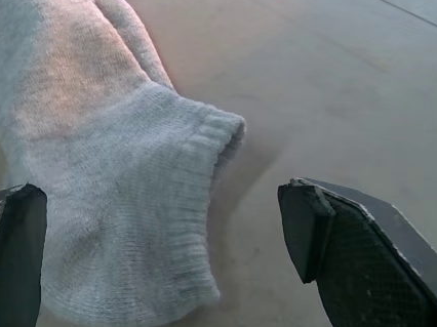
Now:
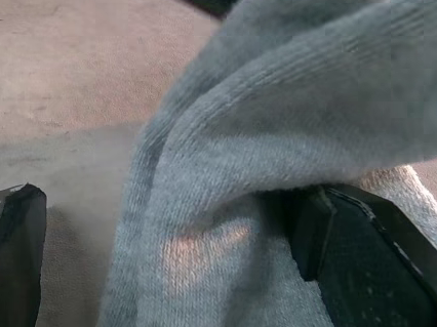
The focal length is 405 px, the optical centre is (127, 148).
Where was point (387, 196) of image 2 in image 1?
[120, 14]
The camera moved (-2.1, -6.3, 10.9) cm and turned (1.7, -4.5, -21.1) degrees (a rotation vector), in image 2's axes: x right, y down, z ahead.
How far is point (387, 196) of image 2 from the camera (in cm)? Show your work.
Same point in image 1: (120, 14)
Lens distortion: small
Corrected for the turn = (120, 14) rotated by (-1.7, 4.5, 21.1) degrees = (198, 38)
Disparity in x = 198 - 387 = -189 px
Pixels from centre = 198 - 127 = 71 px
Depth = (focal length * move right - pixels from centre * move ahead) / disparity = (405 * (-2.1) - 71 * 10.9) / (-189) = (-850.5 - 773.9) / (-189) = -1624.4 / (-189) = 8.6 cm
